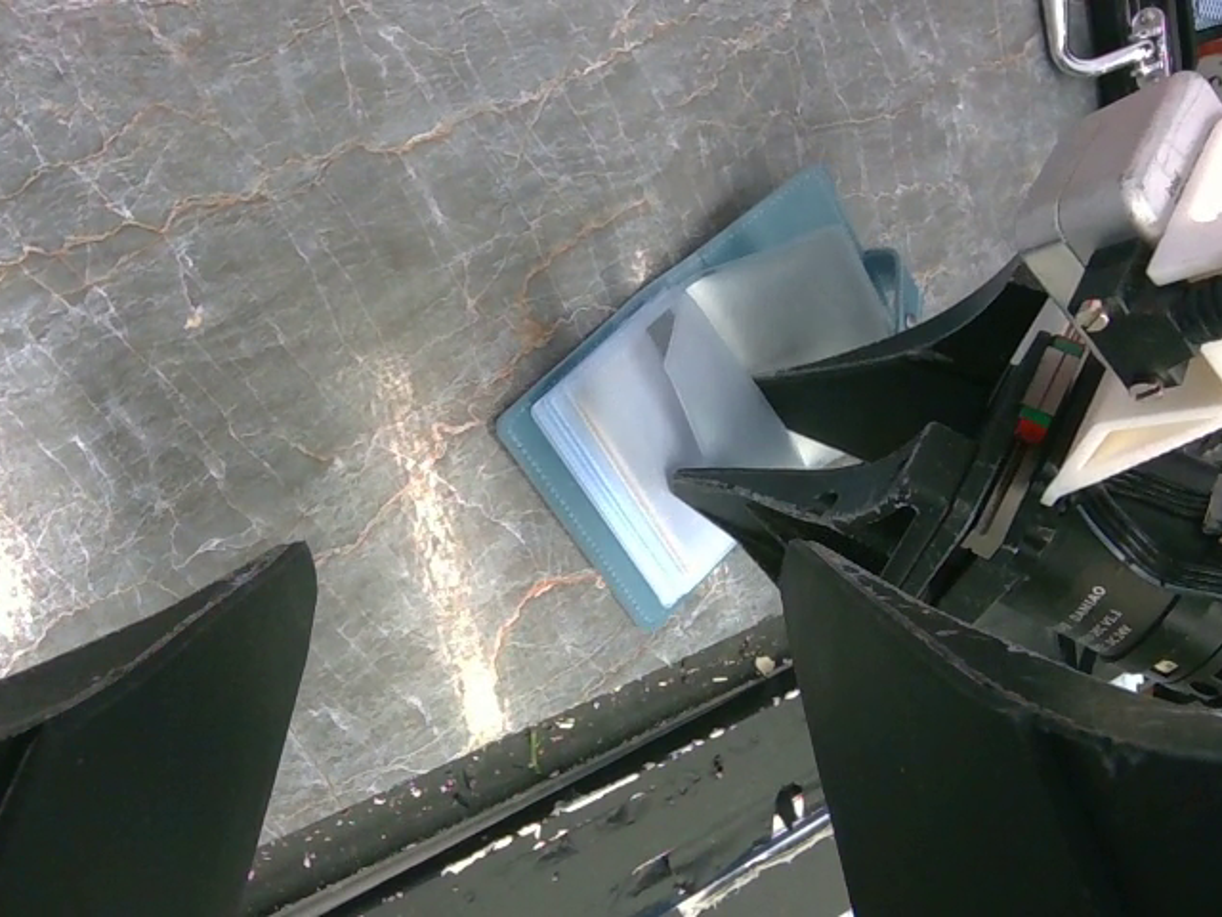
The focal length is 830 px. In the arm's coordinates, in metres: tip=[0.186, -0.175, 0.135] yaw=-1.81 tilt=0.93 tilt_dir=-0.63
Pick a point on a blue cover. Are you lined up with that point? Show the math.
Blue cover: at (799, 209)
Going straight down, the gripper lands at: (371, 503)
Gap right in the picture ≈ 0.160 m
Gap up in the picture ≈ 0.106 m
Picture right, in the arm's axes = (cos(yaw), sin(yaw)) = (cos(-1.81), sin(-1.81)) = (-0.237, -0.972)
Picture up, in the arm's axes = (-sin(yaw), cos(yaw)) = (0.972, -0.237)
Move = gap right × picture right + gap up × picture up = 0.160 × (-0.237, -0.972) + 0.106 × (0.972, -0.237) = (0.065, -0.181) m
Goal = tip + move = (0.186, -0.175) + (0.065, -0.181) = (0.251, -0.356) m
Distance to move = √(0.065² + (-0.181)²) = 0.192 m
Lined up (within 0.02 m)? 0.192 ≥ 0.02, so no
